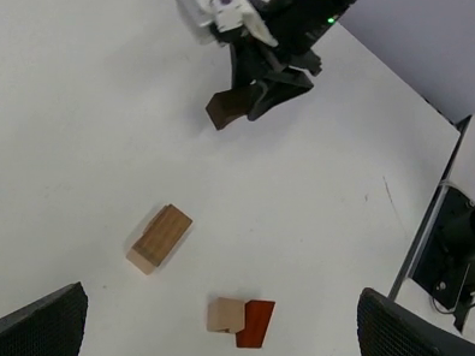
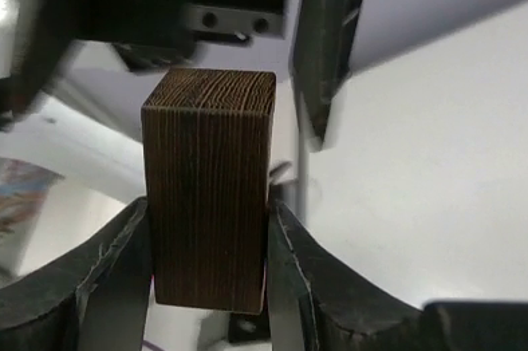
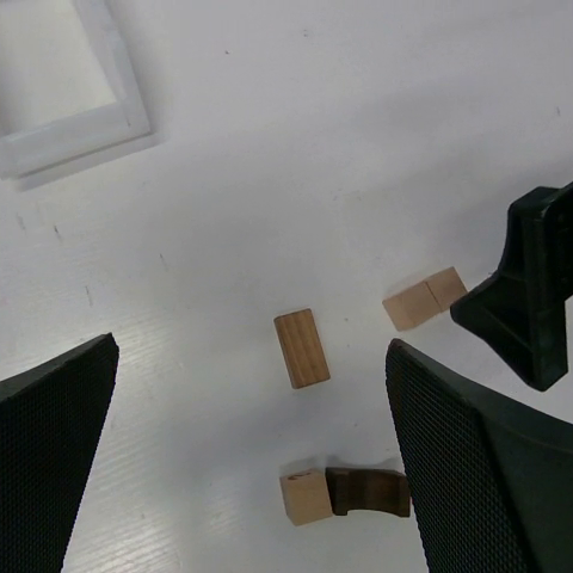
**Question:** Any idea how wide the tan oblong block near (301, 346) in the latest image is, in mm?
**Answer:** Just about 31 mm.

